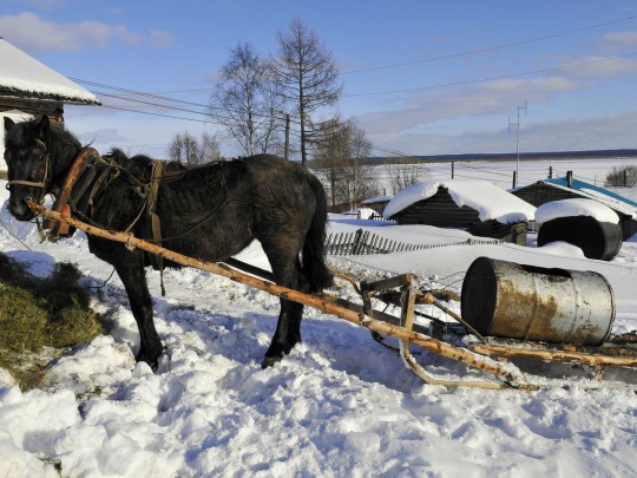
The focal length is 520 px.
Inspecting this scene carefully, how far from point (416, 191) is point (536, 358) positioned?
2358 centimetres

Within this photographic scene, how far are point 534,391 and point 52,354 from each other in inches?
152

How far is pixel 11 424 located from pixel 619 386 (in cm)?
428

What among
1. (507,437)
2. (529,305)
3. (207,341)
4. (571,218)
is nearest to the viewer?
(507,437)

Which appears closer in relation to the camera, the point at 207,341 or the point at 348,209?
the point at 207,341

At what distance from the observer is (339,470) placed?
288cm

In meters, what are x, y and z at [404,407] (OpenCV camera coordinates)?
(0.61, 1.20, 3.71)

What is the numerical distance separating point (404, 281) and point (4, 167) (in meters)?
14.9

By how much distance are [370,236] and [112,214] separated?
13.2 meters

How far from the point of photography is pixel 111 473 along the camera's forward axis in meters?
2.63

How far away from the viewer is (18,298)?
4.89m

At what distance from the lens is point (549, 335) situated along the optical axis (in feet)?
14.4

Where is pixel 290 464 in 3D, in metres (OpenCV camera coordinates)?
(-0.16, 1.27, 2.92)

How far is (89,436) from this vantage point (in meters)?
2.85

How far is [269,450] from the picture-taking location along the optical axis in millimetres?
3057

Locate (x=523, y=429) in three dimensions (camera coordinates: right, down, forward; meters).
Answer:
(1.29, 1.20, 3.32)

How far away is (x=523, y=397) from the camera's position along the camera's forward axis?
3.80 meters

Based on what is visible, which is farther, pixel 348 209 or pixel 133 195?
pixel 348 209

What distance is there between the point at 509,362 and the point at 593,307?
0.90m

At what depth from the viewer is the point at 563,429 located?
3.35 metres

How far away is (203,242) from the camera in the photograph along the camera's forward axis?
4.65m

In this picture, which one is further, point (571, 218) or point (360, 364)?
point (571, 218)

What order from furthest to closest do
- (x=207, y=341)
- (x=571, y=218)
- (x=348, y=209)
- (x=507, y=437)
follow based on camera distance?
(x=348, y=209) > (x=571, y=218) > (x=207, y=341) > (x=507, y=437)
